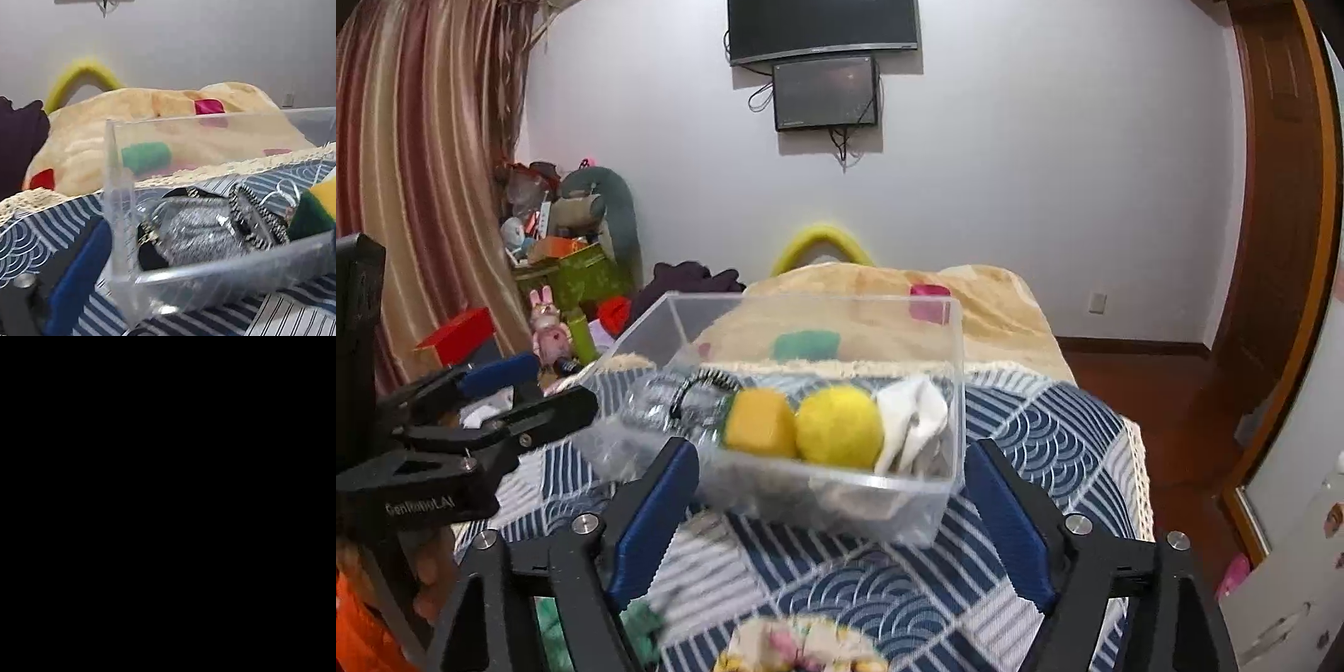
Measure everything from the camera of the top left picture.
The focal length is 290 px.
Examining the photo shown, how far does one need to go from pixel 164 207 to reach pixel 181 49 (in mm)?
1463

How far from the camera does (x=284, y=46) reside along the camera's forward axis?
5.272 feet

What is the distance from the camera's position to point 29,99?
145.3cm

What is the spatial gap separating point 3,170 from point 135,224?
0.504m

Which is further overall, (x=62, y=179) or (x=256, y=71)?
(x=256, y=71)

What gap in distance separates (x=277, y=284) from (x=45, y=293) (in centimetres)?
17.6

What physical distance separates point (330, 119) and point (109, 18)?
52.74 inches

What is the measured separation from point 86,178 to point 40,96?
113.4 cm

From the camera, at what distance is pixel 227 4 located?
140.4cm

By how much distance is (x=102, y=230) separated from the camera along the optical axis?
0.108m

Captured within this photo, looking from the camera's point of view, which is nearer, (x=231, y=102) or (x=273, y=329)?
(x=273, y=329)

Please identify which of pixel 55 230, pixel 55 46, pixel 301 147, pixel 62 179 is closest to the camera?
pixel 55 230

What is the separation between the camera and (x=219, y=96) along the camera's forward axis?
2.742ft

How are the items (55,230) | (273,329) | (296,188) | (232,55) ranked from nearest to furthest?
(273,329) → (55,230) → (296,188) → (232,55)

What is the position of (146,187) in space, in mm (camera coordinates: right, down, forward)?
(-23, 20, 309)

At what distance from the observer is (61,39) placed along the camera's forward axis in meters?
1.330

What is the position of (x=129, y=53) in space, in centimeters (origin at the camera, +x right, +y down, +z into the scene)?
(-22.0, -59.2, 145.3)

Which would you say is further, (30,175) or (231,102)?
(231,102)

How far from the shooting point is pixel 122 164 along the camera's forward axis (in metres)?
0.294

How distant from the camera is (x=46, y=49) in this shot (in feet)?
4.380

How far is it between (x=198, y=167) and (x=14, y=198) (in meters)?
0.216

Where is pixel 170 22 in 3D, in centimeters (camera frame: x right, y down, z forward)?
(-1.1, -75.2, 140.8)

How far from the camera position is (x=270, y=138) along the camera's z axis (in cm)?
30.4
